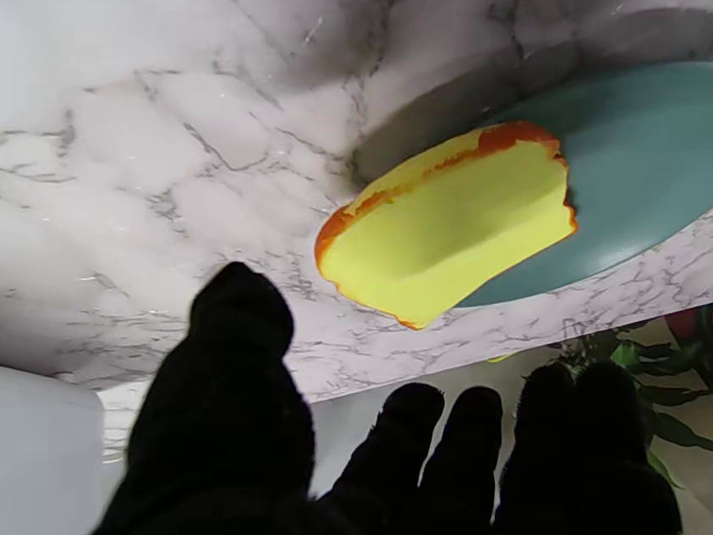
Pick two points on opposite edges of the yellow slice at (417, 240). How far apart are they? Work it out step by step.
Actual size ≈ 9.6 cm
Endpoints: (340, 290), (559, 152)
Size in pixels = √((559 - 340)² + (290 - 152)²) = 259 px
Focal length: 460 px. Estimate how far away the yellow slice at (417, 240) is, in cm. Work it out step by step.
Depth = focal length · actual size / size in pixels = 460 · 9.6 / 259 = 17.1 cm
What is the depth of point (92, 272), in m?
0.199
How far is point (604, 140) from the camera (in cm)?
18.3
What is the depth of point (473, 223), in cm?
17.4
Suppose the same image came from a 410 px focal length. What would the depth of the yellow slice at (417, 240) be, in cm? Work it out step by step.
Depth = focal length · actual size / size in pixels = 410 · 9.6 / 259 = 15.2 cm
